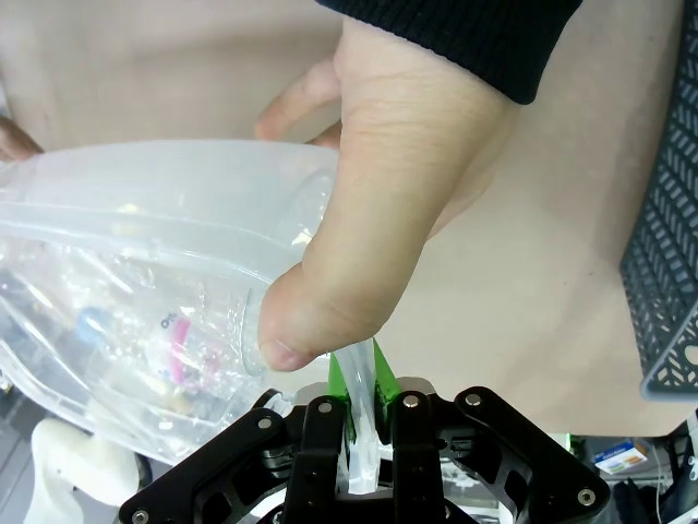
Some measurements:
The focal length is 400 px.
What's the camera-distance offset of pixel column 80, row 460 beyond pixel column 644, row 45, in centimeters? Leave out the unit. 39.1
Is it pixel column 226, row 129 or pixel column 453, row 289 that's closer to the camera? pixel column 226, row 129
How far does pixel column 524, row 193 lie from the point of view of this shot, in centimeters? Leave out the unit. 28.3
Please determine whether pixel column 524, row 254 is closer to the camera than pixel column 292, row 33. no
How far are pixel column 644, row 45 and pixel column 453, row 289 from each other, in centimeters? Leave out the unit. 26.8
